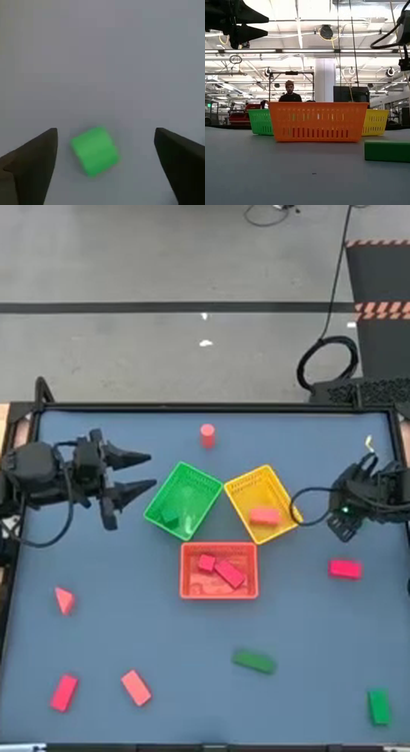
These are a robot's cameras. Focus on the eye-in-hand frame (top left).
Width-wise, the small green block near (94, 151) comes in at 3.2 centimetres.
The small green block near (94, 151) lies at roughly 14.5 centimetres from the camera.
